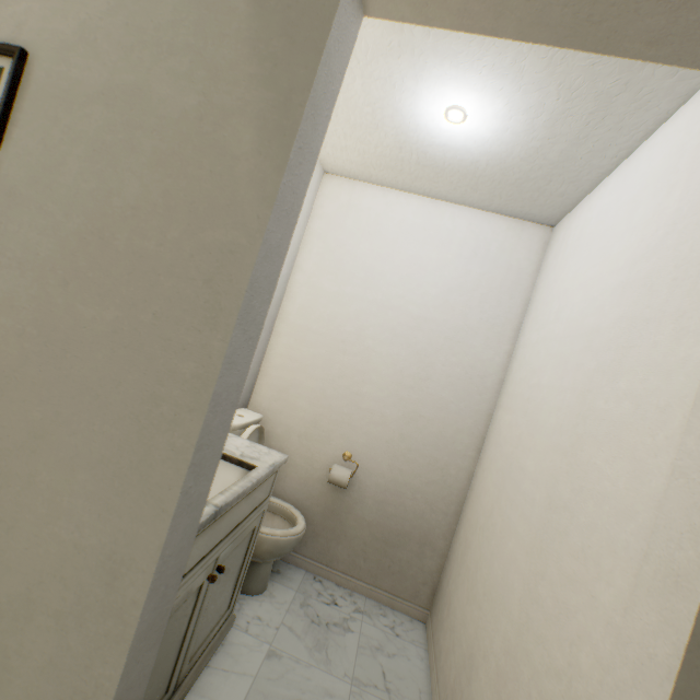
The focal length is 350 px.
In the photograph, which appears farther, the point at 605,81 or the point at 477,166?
the point at 477,166

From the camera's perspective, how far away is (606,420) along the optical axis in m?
1.00

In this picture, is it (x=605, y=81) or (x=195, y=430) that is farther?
(x=605, y=81)

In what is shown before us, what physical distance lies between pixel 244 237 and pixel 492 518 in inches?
63.3

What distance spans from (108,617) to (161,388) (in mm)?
423

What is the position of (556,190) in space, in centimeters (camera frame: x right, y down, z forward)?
(104, -80, 176)

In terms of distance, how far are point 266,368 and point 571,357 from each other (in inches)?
68.2

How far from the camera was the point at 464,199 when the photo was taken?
83.5 inches

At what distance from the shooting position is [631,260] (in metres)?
1.14

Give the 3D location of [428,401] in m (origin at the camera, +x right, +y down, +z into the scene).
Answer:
(0.49, 0.32, 2.17)

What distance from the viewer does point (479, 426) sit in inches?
83.4

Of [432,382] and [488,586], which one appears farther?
[432,382]

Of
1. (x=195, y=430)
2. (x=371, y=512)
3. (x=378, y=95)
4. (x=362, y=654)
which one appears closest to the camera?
(x=195, y=430)

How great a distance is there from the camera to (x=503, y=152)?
5.28ft

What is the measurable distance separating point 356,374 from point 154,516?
167 centimetres

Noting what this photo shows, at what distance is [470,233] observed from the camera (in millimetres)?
2186

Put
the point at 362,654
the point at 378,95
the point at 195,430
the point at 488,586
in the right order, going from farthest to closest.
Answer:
the point at 362,654
the point at 378,95
the point at 488,586
the point at 195,430

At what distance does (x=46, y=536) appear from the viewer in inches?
26.0

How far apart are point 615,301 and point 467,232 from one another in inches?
46.8

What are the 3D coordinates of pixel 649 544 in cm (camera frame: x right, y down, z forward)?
(52, 34, 61)

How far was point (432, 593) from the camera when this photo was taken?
2111 mm

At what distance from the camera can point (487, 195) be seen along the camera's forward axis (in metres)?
2.00

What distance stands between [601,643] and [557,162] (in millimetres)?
1722
